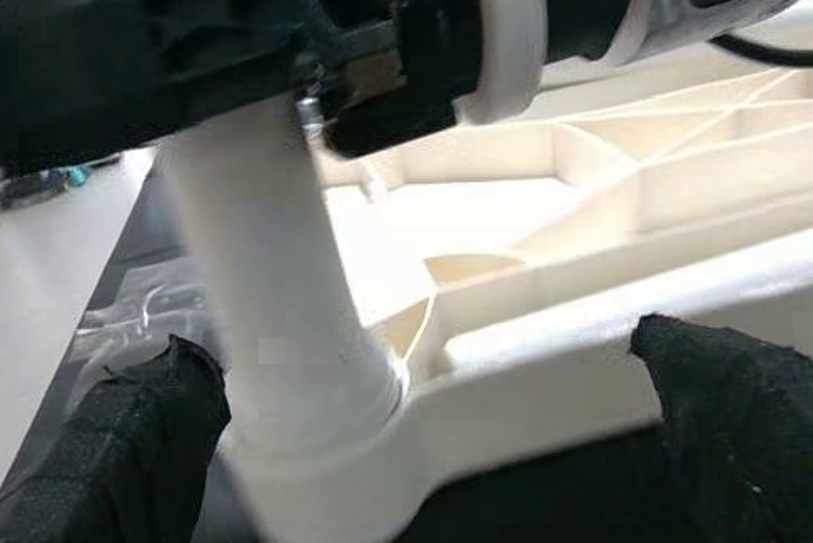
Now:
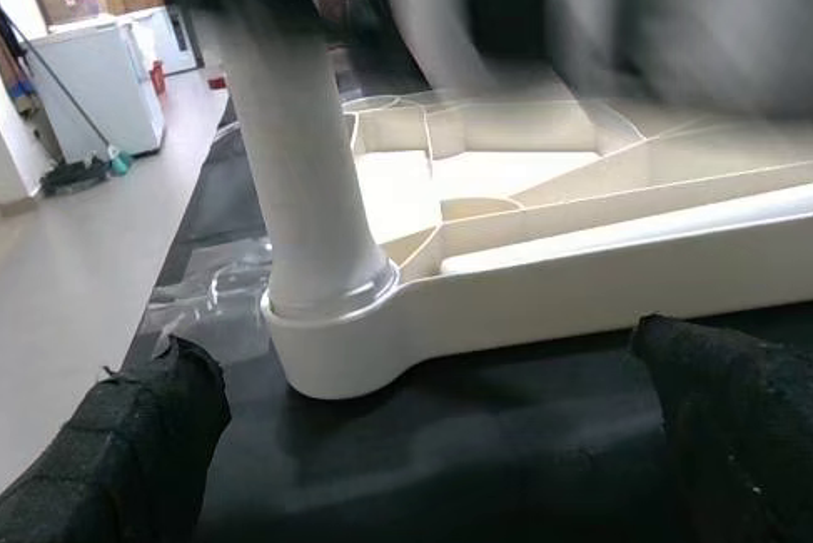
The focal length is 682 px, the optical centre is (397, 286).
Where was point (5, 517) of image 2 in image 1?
on the gripper
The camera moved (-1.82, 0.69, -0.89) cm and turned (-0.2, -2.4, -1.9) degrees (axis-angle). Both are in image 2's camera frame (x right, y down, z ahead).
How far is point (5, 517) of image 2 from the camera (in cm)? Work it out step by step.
Match in image 1: it moves with the camera, so can't triangulate
Depth ~ 6.2 cm
